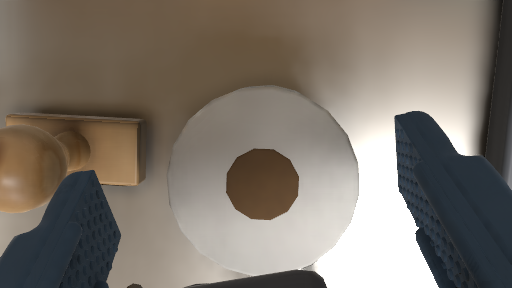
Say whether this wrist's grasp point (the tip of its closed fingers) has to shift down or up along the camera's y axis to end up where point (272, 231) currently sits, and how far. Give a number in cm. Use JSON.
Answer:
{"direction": "down", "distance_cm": 2.0}

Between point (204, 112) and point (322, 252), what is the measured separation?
6.6 cm

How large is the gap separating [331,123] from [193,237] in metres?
0.07

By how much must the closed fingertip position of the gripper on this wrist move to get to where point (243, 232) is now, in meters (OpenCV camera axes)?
(-0.002, 0.021, 0.018)

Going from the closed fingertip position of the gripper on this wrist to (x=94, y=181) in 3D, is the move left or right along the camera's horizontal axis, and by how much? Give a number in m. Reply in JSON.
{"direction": "left", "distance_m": 0.048}

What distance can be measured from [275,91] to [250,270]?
0.07 metres

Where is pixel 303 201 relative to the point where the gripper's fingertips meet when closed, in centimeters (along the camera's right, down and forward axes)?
(1.9, 0.9, 1.5)

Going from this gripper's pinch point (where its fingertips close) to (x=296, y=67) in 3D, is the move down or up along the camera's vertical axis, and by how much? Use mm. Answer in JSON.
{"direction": "up", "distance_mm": 47}

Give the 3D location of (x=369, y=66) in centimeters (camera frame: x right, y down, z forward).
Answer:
(5.3, -3.6, 22.5)

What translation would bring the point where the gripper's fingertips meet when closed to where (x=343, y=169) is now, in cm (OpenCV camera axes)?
(3.3, -0.2, 1.3)

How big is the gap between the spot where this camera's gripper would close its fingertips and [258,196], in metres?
0.02

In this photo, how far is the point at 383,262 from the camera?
237 millimetres

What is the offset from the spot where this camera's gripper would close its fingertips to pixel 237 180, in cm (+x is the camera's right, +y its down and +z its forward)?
(-0.4, 0.2, 1.5)

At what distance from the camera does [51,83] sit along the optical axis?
23.2cm

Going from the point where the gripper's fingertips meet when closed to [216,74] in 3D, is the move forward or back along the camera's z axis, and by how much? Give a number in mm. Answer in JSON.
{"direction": "forward", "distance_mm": 71}

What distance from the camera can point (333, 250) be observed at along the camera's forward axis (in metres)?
0.24

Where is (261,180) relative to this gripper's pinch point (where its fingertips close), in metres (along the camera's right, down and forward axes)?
(0.004, 0.002, 0.015)

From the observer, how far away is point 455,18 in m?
0.22

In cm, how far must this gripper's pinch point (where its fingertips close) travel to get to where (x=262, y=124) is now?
2.2

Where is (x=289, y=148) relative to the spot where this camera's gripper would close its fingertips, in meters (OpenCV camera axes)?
(0.014, -0.010, 0.013)
